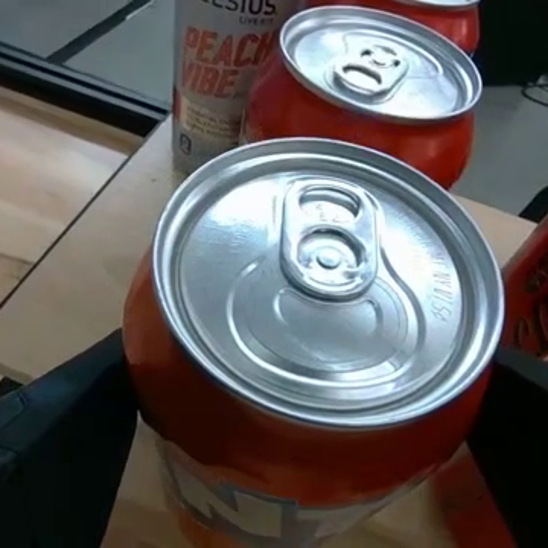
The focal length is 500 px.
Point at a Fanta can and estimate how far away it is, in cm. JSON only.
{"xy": [308, 350], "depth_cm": 7.0}
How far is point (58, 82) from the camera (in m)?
0.35
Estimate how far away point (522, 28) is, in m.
2.03
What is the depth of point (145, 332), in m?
0.08
